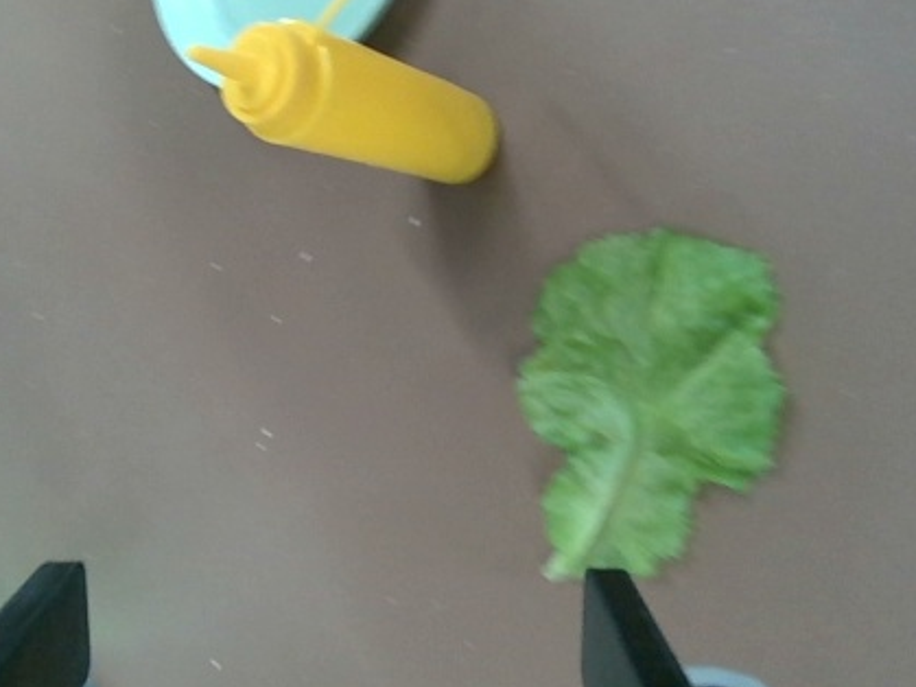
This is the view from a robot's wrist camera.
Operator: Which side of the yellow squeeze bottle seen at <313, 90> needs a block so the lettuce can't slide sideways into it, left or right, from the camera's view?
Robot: right
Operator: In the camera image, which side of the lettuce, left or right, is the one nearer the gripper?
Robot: left
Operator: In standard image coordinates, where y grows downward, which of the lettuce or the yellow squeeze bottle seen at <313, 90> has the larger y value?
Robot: the lettuce
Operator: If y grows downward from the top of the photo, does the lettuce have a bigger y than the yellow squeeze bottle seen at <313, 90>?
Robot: yes
